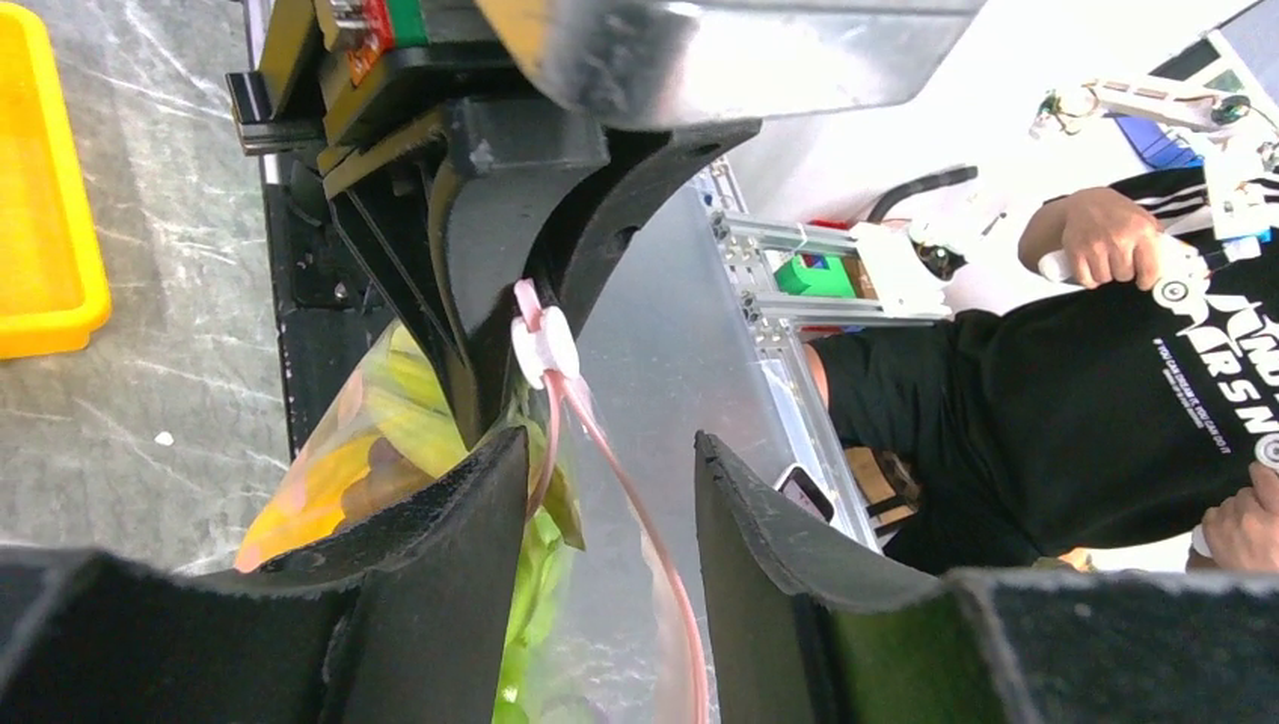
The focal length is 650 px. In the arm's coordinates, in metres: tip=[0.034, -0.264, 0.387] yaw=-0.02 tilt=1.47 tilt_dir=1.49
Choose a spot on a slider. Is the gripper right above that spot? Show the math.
Slider: at (543, 344)
Where the gripper would land: (341, 652)
Error right in the image ≈ -0.021 m (measured parallel to the ground, though from here the point appears right of the landing spot)
Error up in the image ≈ 0.017 m
Image right, in the arm's axes = (cos(yaw), sin(yaw)) = (cos(-0.02), sin(-0.02)) = (1.000, -0.020)
Image up, in the arm's axes = (-sin(yaw), cos(yaw)) = (0.020, 1.000)
Move = error right * image right + error up * image up = -0.021 * (1.000, -0.020) + 0.017 * (0.020, 1.000) = (-0.021, 0.017) m
Target = tip + move = (0.034, -0.264) + (-0.021, 0.017) = (0.013, -0.247) m
Length of the move = sqrt((-0.021)^2 + 0.017^2) = 0.027 m
Lined up (within 0.02 m)? 0.027 >= 0.02, so no
